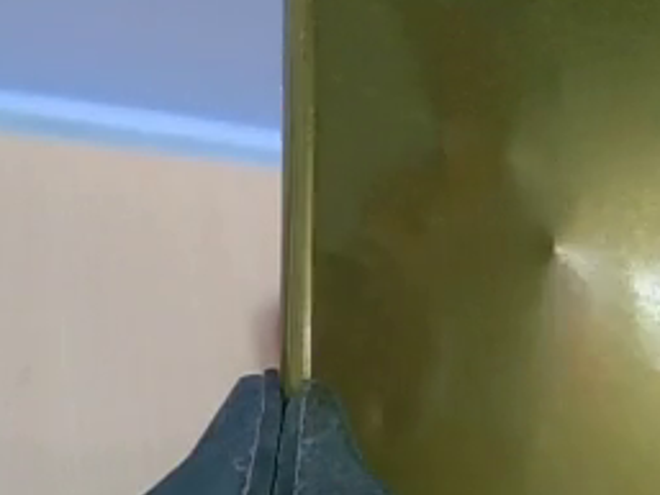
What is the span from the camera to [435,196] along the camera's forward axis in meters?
0.142

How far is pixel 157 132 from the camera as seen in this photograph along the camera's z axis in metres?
0.694

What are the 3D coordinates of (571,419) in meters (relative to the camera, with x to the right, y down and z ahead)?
(0.038, 0.027, 0.155)

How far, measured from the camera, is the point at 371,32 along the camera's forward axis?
0.135m

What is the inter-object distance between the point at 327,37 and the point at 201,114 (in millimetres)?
577

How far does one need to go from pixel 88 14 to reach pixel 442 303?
531 mm

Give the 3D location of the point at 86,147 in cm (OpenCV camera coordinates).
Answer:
(-16.2, -6.6, 66.9)

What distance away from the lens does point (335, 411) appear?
0.127 metres

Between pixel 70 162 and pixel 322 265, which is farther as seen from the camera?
pixel 70 162

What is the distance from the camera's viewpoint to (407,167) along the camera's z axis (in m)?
0.141

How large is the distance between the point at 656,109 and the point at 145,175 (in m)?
0.549

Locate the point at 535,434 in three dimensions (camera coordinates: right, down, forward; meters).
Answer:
(0.032, 0.029, 0.154)

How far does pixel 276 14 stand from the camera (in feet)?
2.149

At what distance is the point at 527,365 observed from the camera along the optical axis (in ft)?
0.497

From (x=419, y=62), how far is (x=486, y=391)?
5.0 cm

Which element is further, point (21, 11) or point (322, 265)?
point (21, 11)

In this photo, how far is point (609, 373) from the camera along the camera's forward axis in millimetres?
156

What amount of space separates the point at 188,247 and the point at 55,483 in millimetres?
194

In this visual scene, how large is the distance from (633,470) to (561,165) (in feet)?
0.172

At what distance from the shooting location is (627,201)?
0.489 feet
